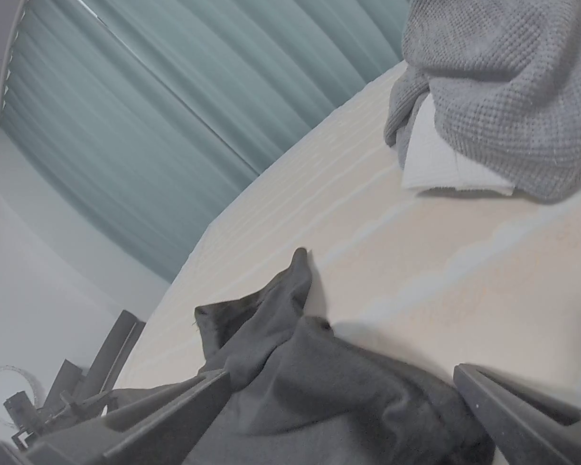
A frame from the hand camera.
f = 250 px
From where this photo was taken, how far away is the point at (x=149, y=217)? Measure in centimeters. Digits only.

191.8

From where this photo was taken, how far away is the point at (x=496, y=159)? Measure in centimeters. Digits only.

8.9

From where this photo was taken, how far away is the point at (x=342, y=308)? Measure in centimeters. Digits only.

15.0

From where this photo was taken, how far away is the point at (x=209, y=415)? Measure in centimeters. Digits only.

7.6

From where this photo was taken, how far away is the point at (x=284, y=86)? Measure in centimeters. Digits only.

116.2

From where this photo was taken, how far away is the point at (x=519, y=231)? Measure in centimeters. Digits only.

8.6

